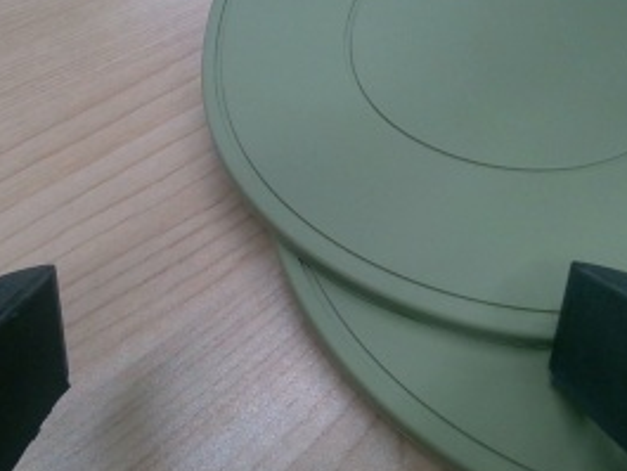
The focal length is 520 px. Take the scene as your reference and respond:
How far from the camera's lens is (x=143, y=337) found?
0.383 feet

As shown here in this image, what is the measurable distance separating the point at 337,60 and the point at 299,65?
10mm

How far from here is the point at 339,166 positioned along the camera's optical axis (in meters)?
0.117

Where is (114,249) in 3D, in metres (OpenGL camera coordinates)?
(-0.052, -0.004, -0.129)

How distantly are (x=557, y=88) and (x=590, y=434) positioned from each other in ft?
0.277

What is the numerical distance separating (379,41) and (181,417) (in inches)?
4.33

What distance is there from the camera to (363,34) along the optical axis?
147mm

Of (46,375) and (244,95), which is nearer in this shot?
(46,375)

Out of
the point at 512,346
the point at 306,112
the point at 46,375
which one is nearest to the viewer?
the point at 46,375

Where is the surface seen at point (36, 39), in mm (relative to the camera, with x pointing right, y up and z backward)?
(-98, 70, -173)

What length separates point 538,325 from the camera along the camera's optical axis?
96 mm

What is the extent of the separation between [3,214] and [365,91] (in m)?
0.104

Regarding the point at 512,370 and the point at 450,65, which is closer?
the point at 512,370

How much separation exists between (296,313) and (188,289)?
0.027m

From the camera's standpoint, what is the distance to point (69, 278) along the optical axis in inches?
4.89

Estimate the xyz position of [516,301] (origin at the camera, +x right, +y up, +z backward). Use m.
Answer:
(0.037, -0.012, -0.098)

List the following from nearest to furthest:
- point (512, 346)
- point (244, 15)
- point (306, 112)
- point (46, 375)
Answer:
point (46, 375), point (512, 346), point (306, 112), point (244, 15)

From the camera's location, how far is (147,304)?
12.1 cm

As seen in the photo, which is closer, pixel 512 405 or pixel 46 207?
pixel 512 405

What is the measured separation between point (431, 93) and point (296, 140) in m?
0.037

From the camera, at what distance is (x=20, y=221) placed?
13.3cm

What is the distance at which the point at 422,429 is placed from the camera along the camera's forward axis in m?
0.099

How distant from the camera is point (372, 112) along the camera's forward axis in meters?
0.129
